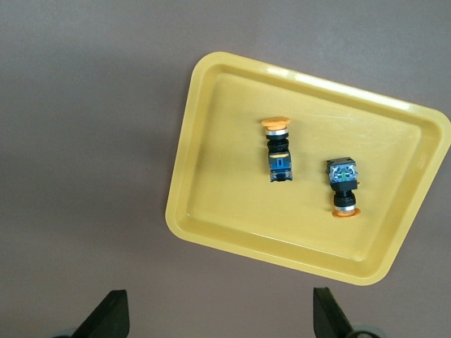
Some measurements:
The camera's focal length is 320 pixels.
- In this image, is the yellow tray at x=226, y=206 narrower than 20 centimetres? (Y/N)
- N
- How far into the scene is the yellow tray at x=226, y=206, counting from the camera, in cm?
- Around 47.0 centimetres
